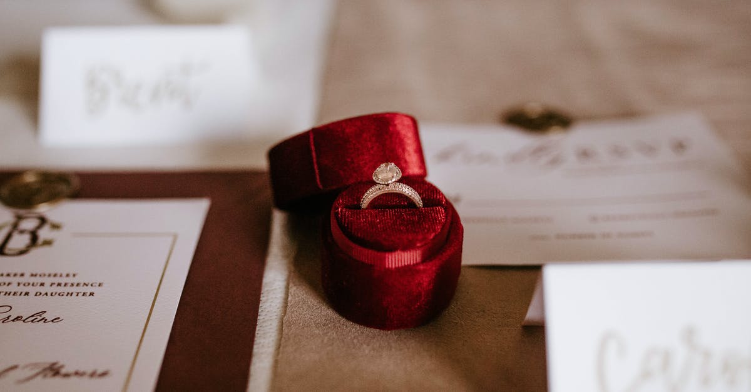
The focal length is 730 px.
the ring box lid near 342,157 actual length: 50mm
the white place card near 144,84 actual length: 89mm
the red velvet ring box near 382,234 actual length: 65mm
